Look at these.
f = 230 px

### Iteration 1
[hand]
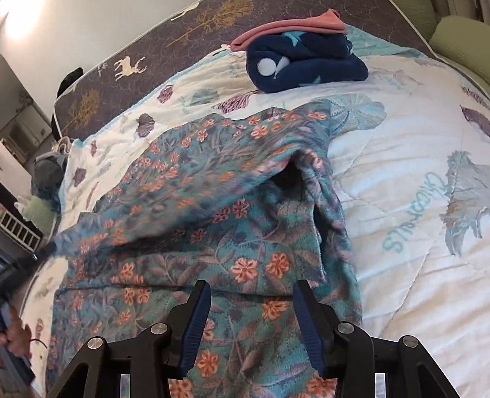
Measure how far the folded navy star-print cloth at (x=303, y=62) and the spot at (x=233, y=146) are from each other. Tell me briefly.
About 19.5 cm.
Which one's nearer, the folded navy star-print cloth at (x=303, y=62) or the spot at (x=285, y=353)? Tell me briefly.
The spot at (x=285, y=353), I think.
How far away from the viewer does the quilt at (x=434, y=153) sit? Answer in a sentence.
I'd say 15.6 cm.
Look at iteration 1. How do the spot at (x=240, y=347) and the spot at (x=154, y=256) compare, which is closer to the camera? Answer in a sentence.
The spot at (x=240, y=347) is nearer the lens.
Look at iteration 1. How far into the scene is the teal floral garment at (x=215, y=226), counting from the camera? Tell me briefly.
18.1 cm from the camera.

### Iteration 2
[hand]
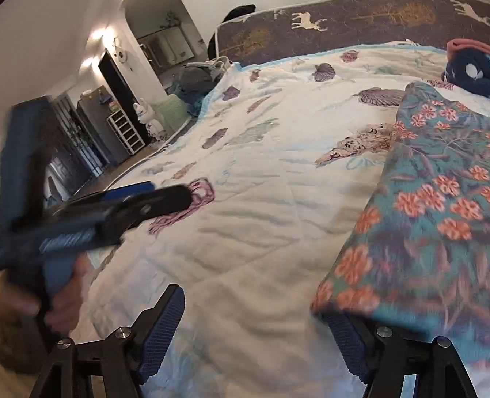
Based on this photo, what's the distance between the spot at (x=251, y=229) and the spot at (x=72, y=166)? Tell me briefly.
Best guess: 486.6 cm.
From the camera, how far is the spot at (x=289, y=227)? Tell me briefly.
Approximately 15.2 cm.
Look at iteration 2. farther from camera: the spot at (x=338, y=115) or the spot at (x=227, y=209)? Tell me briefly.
Probably the spot at (x=338, y=115).
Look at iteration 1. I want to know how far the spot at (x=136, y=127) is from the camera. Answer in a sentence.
It's about 81.3 cm away.
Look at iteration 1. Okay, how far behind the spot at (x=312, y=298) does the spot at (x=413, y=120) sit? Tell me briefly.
By about 10.9 cm.
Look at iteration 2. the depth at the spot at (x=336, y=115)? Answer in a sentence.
The camera is 27.8 cm from the spot at (x=336, y=115).
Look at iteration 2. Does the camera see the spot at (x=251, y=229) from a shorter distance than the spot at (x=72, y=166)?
yep
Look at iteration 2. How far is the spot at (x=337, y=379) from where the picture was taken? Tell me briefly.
Estimated at 6.8 cm.
